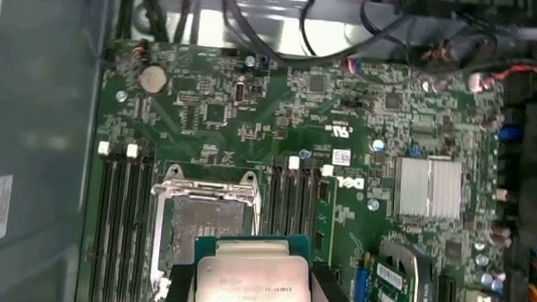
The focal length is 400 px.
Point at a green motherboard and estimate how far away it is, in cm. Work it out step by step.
Position in the image: (371, 164)
Opposite edges: (90, 179), (493, 209)
Apparent size = √((493 - 90)² + (209 - 179)²) = 404 px
Physical size ≈ 30.0 cm
Distance from the camera = focal length × physical size / apparent size = 400 × 30.0 / 404 = 29.7 cm
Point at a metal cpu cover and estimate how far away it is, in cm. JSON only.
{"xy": [253, 293], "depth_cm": 14.8}
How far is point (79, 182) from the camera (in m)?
0.28
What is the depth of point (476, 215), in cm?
29.3
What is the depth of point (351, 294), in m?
0.29
